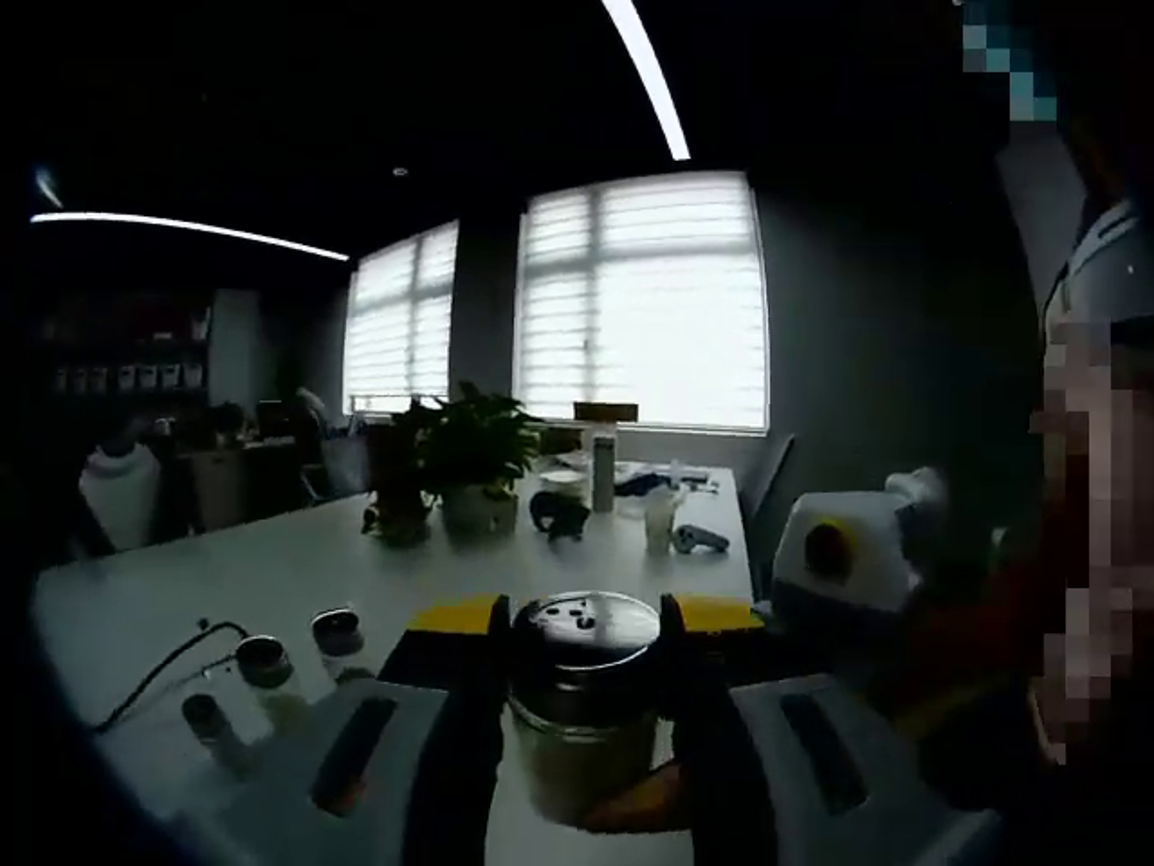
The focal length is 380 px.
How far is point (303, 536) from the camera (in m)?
0.703
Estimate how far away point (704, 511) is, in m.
1.109
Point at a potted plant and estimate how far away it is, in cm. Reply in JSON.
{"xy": [478, 442], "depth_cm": 87.3}
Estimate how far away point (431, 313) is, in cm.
301.1
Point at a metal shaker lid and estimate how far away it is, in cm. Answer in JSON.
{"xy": [583, 659], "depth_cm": 8.0}
